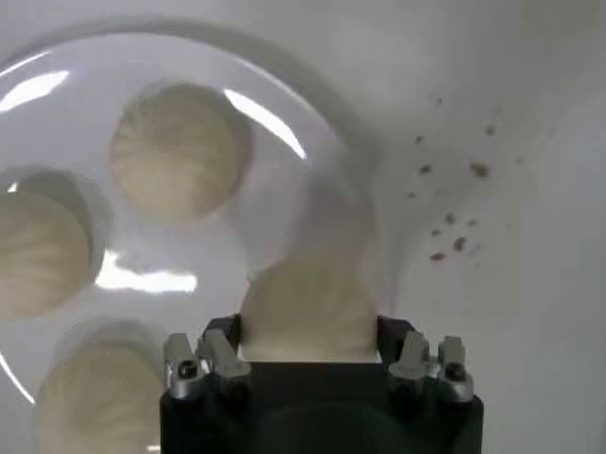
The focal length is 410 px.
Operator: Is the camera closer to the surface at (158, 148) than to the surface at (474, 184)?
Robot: Yes
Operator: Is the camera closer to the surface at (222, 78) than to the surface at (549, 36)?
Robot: Yes
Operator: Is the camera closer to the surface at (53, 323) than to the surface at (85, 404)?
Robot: No
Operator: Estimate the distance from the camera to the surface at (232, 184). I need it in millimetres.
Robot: 266 millimetres
